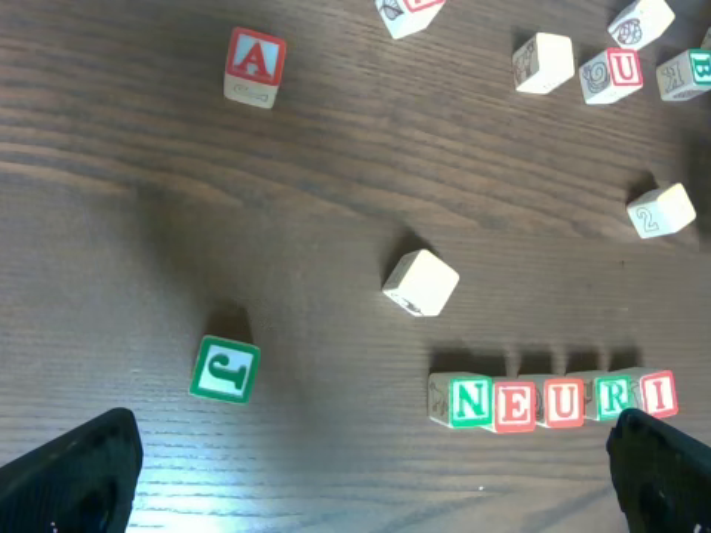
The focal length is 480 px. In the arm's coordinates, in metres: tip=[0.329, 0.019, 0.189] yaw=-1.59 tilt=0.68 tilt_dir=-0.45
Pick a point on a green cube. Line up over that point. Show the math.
Green cube: pixel (227, 361)
Going straight down, the gripper lands at: (257, 371)
Offset right in the picture ≈ -0.019 m
Offset up in the picture ≈ 0.007 m
Picture right, in the arm's axes = (cos(yaw), sin(yaw)) = (cos(-1.59), sin(-1.59)) = (-0.019, -1.000)
Picture up, in the arm's axes = (-sin(yaw), cos(yaw)) = (1.000, -0.019)
Move = offset right * picture right + offset up * picture up = -0.019 * (-0.019, -1.000) + 0.007 * (1.000, -0.019) = (0.007, 0.019) m
Goal = tip + move = (0.329, 0.019) + (0.007, 0.019) = (0.336, 0.038) m
Length of the move = sqrt(0.007^2 + 0.019^2) = 0.02025 m
Lined up before the move (within 0.02 m)? 0.02025 >= 0.02, so no
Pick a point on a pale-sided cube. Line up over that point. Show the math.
Pale-sided cube: pixel (542, 59)
Going straight down, the gripper lands at: (257, 371)
Offset right in the picture ≈ 0.180 m
Offset up in the picture ≈ 0.213 m
Picture right, in the arm's axes = (cos(yaw), sin(yaw)) = (cos(-1.59), sin(-1.59)) = (-0.019, -1.000)
Picture up, in the arm's axes = (-sin(yaw), cos(yaw)) = (1.000, -0.019)
Move = offset right * picture right + offset up * picture up = 0.180 * (-0.019, -1.000) + 0.213 * (1.000, -0.019) = (0.210, -0.184) m
Goal = tip + move = (0.329, 0.019) + (0.210, -0.184) = (0.539, -0.165) m
Length of the move = sqrt(0.210^2 + (-0.184)^2) = 0.279 m
Lined up before the move (within 0.02 m)? 0.279 >= 0.02, so no
